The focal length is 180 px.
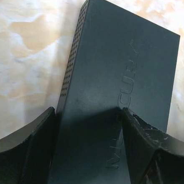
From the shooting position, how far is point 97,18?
14.5 centimetres

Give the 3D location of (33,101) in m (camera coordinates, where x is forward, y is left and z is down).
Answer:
(0.149, 0.049, 0.008)

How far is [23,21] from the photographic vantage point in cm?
14.9

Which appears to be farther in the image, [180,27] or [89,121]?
[180,27]

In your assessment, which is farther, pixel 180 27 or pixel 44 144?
pixel 180 27

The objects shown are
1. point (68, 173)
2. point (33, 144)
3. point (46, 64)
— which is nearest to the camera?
point (33, 144)

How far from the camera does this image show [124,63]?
152 millimetres

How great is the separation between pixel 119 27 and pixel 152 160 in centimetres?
11.1

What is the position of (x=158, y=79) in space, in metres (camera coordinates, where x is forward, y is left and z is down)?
(0.166, -0.061, -0.012)

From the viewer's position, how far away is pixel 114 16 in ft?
0.493

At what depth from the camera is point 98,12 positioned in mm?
145

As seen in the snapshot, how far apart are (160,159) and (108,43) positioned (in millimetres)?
101

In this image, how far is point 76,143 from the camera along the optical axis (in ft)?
0.445

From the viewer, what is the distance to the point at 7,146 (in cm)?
7.3

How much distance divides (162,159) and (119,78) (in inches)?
3.52

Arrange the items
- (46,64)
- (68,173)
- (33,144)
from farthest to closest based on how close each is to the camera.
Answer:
1. (46,64)
2. (68,173)
3. (33,144)

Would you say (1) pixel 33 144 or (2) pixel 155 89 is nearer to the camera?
(1) pixel 33 144

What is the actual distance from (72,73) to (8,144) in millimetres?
73

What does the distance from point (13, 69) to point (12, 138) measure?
2.97 inches

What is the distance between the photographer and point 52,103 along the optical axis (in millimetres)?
155

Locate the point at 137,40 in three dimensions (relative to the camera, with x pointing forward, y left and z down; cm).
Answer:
(15.8, -3.9, -4.5)

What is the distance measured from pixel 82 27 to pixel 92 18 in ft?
0.034

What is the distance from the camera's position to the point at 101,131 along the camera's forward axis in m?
0.143
